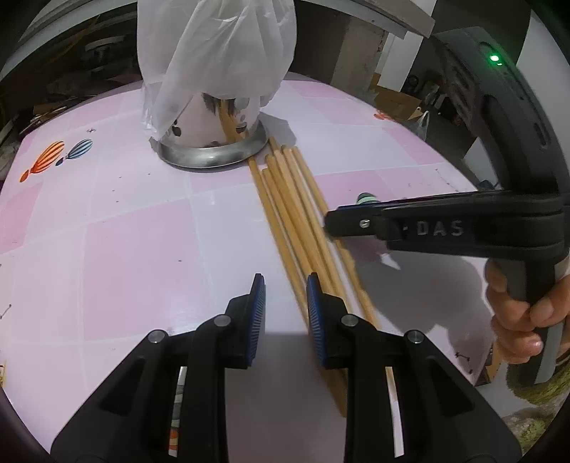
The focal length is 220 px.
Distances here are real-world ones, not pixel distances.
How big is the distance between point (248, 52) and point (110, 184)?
16.3 centimetres

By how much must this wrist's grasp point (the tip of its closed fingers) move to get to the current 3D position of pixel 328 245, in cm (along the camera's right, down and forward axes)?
(3.0, -2.1, 2.4)

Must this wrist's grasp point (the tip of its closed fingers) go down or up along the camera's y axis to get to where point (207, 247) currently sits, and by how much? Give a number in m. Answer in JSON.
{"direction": "up", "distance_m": 0.021}

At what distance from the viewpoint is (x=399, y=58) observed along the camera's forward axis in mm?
920

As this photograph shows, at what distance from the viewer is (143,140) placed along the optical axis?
19.2 centimetres

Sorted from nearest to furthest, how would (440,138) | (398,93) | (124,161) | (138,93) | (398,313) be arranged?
(398,313) < (124,161) < (138,93) < (398,93) < (440,138)

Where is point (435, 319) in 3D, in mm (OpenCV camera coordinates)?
(120, 75, 134)

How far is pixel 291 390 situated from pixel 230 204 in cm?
13.6

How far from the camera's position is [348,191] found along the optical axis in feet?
0.660

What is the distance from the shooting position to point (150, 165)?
173 mm

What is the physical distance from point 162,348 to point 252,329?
0.034m

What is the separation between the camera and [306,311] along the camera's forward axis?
0.414ft

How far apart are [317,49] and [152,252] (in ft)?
1.936

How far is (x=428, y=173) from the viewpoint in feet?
0.873

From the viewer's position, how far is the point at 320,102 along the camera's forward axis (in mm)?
325

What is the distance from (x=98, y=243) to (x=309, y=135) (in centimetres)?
24.4

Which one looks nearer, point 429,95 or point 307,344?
point 307,344

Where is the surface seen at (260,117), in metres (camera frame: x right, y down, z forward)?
(-0.034, -0.140, 0.255)

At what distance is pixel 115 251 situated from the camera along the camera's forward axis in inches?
4.74

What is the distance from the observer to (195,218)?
151 millimetres

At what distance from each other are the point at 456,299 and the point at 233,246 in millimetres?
198

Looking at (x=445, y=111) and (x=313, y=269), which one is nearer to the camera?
(x=313, y=269)

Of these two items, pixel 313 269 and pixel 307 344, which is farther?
pixel 313 269

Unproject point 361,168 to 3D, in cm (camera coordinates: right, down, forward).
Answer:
(8.3, -6.5, 22.8)

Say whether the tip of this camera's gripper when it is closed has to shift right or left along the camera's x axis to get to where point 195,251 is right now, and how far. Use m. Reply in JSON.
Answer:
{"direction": "left", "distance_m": 0.060}

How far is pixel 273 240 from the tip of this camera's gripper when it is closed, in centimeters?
3.5

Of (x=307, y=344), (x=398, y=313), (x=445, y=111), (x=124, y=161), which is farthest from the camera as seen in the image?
(x=445, y=111)
